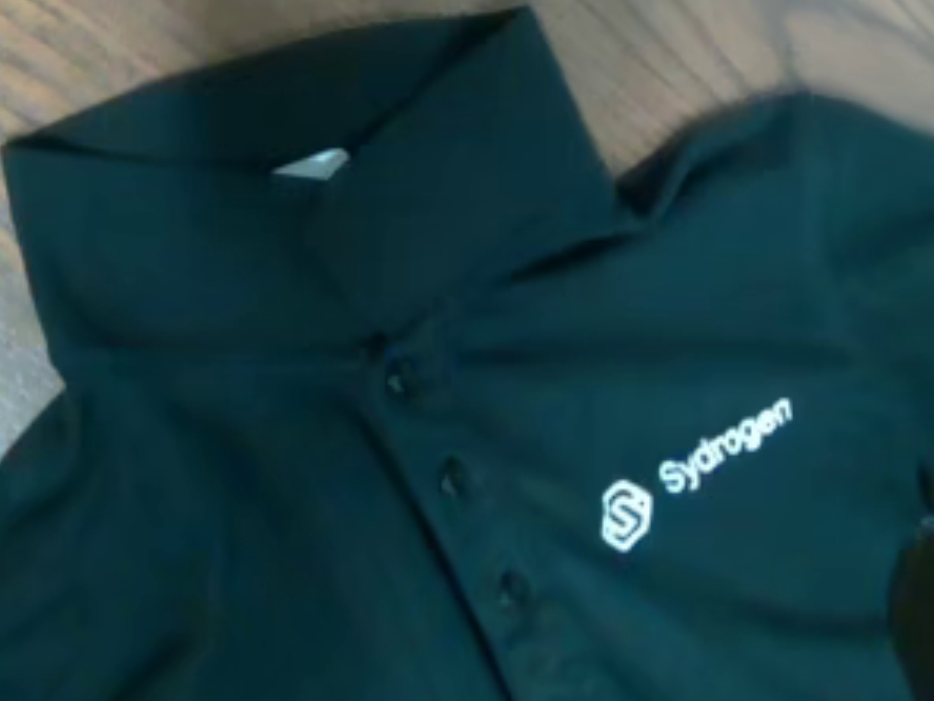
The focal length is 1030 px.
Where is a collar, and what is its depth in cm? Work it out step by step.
Position in the image: (468, 191)
Edge pixels: (33, 278), (578, 120)
Size in the image = √((578 − 33)² + (278 − 120)²) = 567 px
True size ≈ 19.2 cm
Distance from the camera = focal length × true size / size in the image = 1030 × 19.2 / 567 = 34.9 cm
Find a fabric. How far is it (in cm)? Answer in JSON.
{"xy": [468, 487], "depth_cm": 34.8}
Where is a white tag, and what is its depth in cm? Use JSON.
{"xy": [317, 165], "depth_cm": 34.9}
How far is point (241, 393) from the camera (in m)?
0.329
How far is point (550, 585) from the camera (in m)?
0.355
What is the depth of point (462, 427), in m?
0.353
